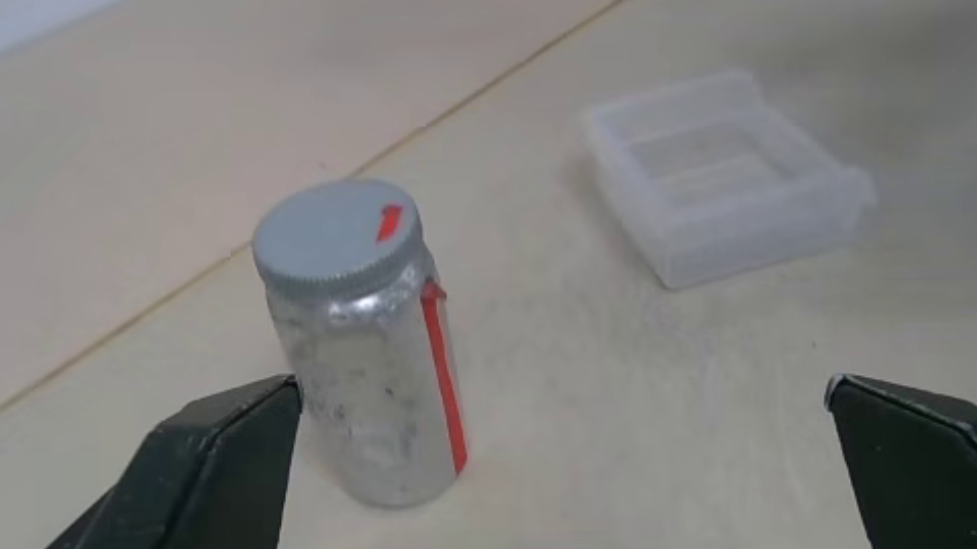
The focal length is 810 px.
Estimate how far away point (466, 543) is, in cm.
27.5
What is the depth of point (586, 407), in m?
0.310
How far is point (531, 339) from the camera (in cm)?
33.6
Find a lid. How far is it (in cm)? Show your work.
Position in the image: (339, 237)
Opposite edges: (256, 255), (418, 223)
Apparent size = sqrt((418 - 256)^2 + (255 - 223)^2) = 165 px
True size: about 4.6 cm
Distance from the camera = focal length * true size / apparent size = 810 * 4.6 / 165 = 22.6 cm
